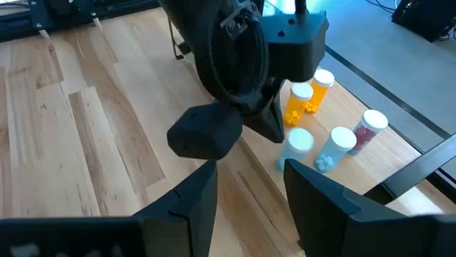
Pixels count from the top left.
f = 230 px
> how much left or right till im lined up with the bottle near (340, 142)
From here, 3.9 in right.
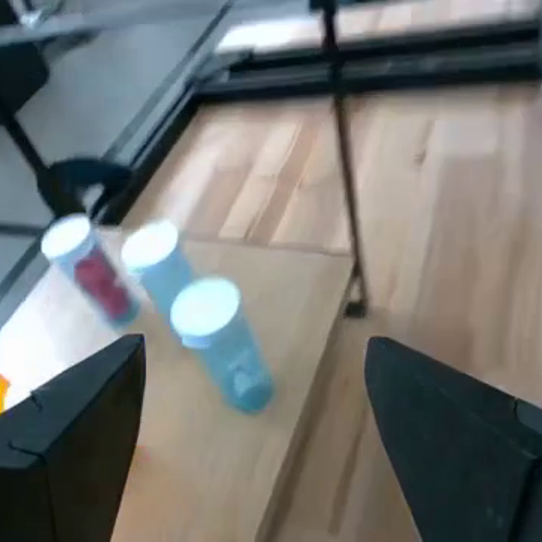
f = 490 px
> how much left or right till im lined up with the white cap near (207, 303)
From here, 0.6 in left.
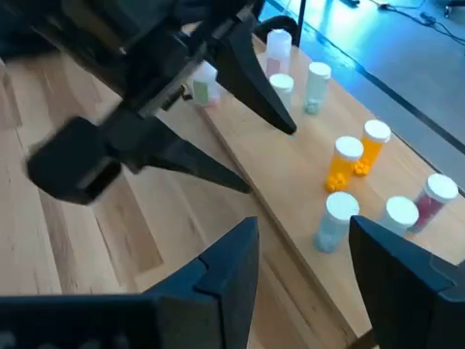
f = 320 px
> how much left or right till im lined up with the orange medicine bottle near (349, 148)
From here, 2.0 in right.
